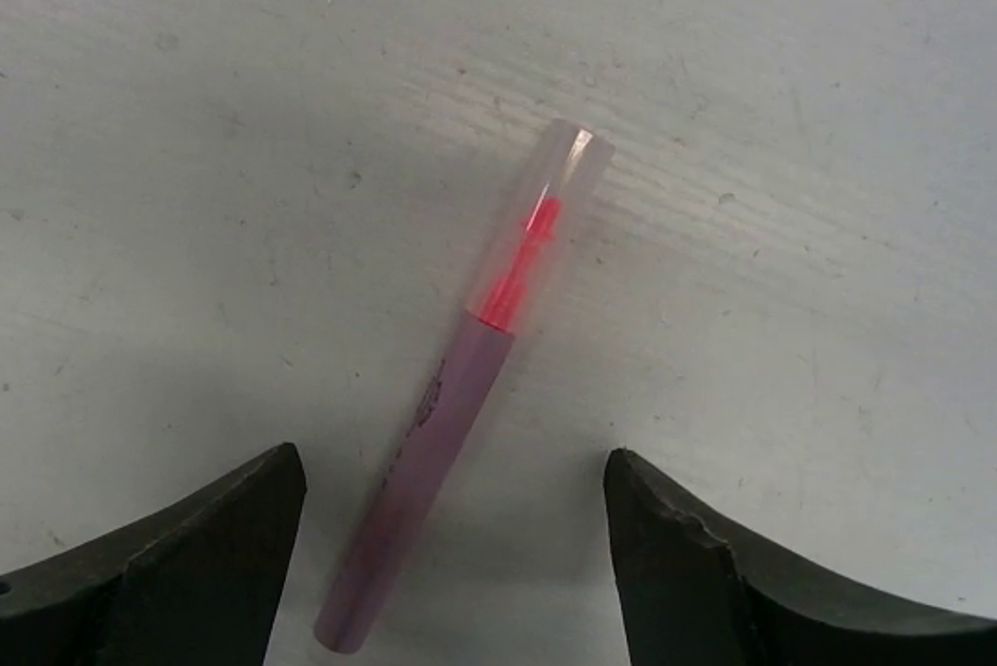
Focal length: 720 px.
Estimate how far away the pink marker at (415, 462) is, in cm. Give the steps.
True span ≈ 11.9 cm
Edge pixels: (324, 644), (584, 130)
Span in the image = √((584 - 324)² + (644 - 130)²) = 576 px
Depth = focal length × true span / span in the image = 720 × 11.9 / 576 = 14.9 cm
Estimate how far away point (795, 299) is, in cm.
14.6
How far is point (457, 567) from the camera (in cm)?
15.7
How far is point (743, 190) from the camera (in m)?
0.140
